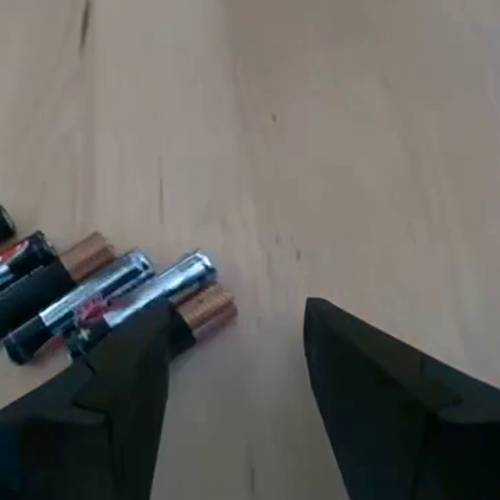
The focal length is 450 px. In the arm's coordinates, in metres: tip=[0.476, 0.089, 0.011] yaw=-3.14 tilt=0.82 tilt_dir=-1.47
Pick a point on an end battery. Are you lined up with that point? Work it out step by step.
End battery: pixel (168, 284)
Spot straight below the gripper: (240, 341)
Error right in the image ~ -0.018 m
Error up in the image ~ 0.013 m
Image right, in the arm's axes = (cos(yaw), sin(yaw)) = (cos(-3.14), sin(-3.14)) = (-1.000, -0.002)
Image up, in the arm's axes = (-sin(yaw), cos(yaw)) = (0.002, -1.000)
Move = error right * image right + error up * image up = -0.018 * (-1.000, -0.002) + 0.013 * (0.002, -1.000) = (0.018, -0.013) m
Goal = tip + move = (0.476, 0.089) + (0.018, -0.013) = (0.494, 0.076) m
Distance to move = sqrt(0.018**2 + (-0.013)**2) = 0.022 m
Lined up (within 0.02 m)? 0.022 >= 0.02, so no
